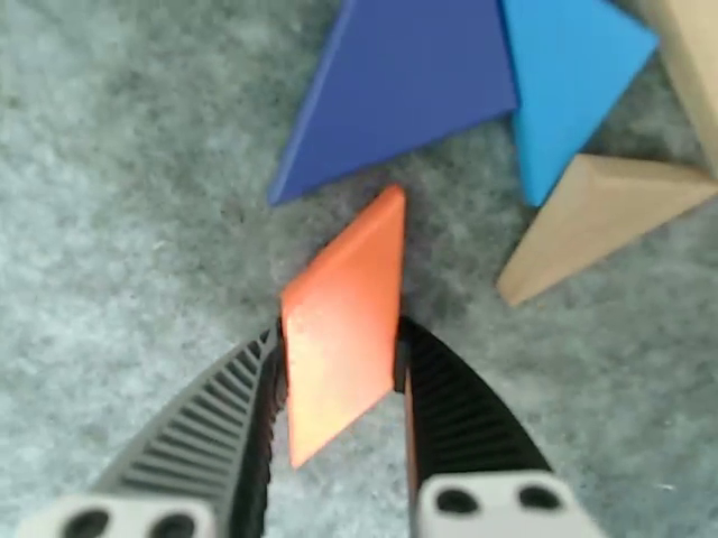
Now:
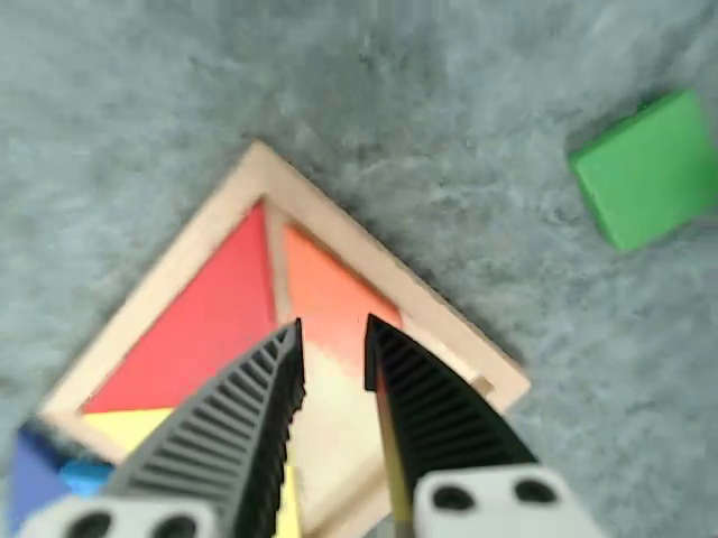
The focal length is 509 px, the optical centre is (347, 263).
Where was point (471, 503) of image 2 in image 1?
on the gripper
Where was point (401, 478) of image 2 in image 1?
on the gripper
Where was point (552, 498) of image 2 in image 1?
on the gripper
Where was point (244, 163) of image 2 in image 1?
out of view
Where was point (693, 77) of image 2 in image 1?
out of view
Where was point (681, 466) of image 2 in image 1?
out of view
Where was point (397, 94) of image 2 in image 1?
out of view
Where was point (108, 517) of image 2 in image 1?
on the gripper
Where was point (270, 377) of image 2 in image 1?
on the gripper
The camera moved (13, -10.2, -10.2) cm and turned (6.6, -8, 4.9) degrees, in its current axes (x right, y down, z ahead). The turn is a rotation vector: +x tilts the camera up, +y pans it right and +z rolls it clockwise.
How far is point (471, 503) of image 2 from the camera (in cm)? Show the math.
In image 1: it moves with the camera, so can't triangulate
Depth ~ 7.1 cm
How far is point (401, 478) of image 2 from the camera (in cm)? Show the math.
In image 1: it moves with the camera, so can't triangulate
Depth ~ 8.2 cm
